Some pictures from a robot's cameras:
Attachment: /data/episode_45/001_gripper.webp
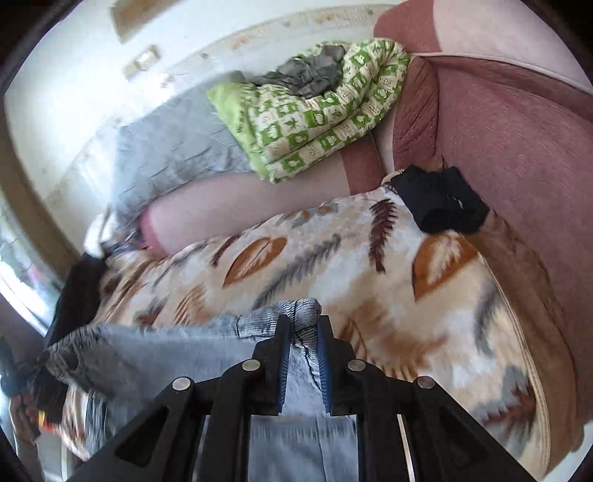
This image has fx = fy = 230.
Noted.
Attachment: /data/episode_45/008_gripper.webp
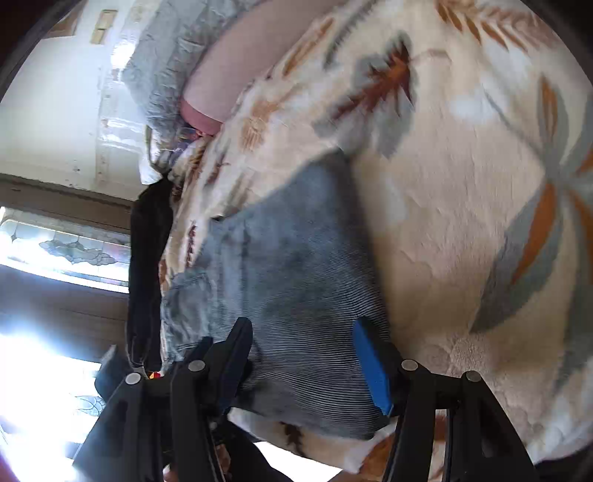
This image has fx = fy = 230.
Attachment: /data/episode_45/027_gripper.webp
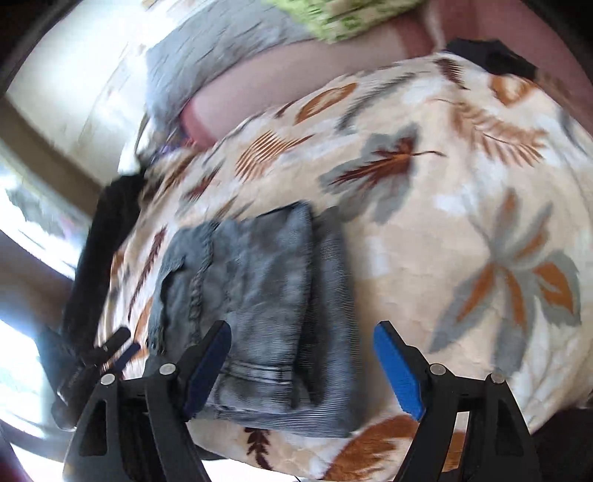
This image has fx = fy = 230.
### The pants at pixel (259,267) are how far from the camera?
0.186 metres

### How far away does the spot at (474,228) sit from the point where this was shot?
0.137 metres

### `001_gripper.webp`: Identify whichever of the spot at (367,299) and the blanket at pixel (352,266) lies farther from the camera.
the blanket at pixel (352,266)

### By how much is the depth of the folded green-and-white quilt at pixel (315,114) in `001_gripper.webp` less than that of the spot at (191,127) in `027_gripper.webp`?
0.207 metres

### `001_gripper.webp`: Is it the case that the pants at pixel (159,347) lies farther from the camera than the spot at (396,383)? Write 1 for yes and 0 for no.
1

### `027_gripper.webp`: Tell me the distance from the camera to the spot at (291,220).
0.200 metres

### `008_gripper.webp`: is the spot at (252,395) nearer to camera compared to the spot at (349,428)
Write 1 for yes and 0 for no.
0

